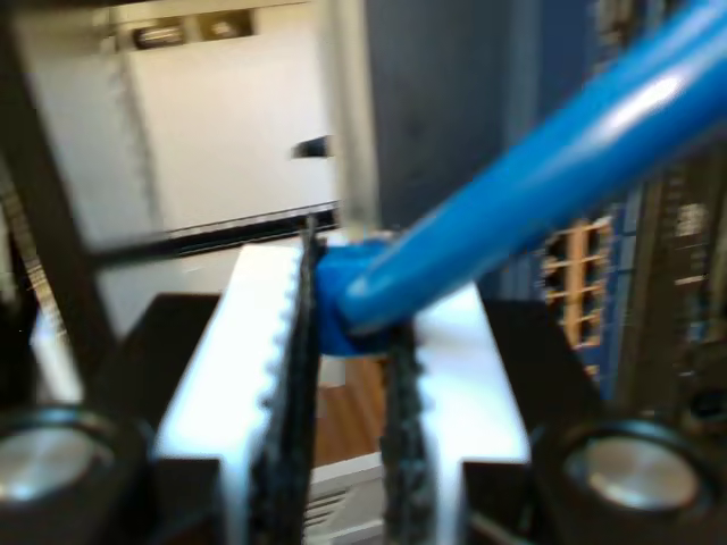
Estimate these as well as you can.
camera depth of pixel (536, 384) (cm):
7.8
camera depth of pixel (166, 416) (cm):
7.1
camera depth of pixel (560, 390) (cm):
7.7
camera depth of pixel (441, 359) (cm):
8.1
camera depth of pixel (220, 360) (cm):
8.0
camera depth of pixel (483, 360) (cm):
8.2
